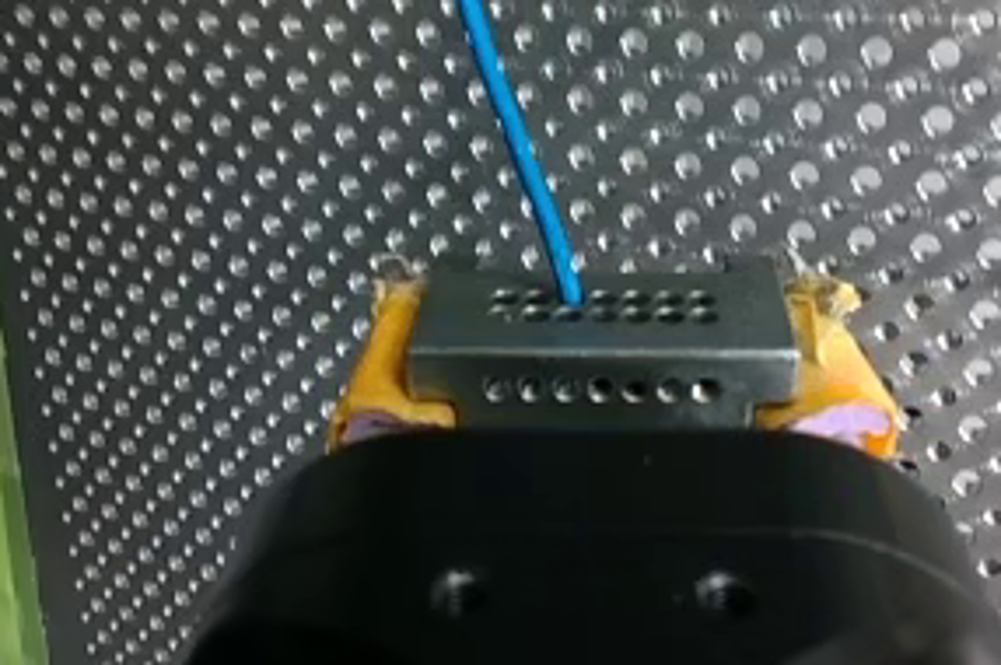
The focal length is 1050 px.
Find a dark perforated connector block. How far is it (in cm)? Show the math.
Location: (666, 358)
Opposite edges: (410, 350), (791, 342)
Apparent size = sqrt((791 - 410)^2 + (350 - 342)^2) = 381 px
Real size: about 4.1 cm
Depth = focal length * real size / apparent size = 1050 * 4.1 / 381 = 11.3 cm
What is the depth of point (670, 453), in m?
0.087
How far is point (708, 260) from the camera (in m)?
0.369
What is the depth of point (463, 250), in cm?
40.8
